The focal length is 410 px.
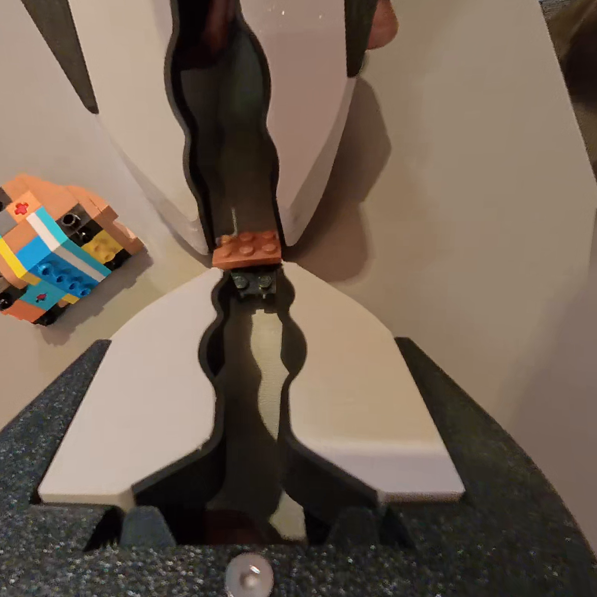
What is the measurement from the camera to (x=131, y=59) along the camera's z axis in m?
0.106

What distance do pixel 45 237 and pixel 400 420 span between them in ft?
0.380

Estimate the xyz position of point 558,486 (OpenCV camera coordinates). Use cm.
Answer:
(7.9, 5.8, 13.6)

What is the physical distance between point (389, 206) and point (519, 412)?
0.274ft

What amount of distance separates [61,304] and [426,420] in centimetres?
13.1

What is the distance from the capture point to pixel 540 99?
174 mm

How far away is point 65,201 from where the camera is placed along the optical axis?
125 millimetres

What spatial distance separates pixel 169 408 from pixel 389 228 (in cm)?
11.2

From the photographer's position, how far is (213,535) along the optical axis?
13.0cm

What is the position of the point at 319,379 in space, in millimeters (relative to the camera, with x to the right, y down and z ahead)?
(4, 17, 84)

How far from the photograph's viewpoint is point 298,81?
0.371ft

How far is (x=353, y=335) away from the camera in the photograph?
0.098 metres

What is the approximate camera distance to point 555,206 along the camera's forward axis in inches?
6.36

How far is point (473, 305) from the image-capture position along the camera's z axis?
15.1 cm

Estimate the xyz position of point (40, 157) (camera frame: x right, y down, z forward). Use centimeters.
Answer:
(-11.3, -6.2, 16.8)

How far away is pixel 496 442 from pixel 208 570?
0.172 ft

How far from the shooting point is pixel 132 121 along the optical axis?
11.4 cm
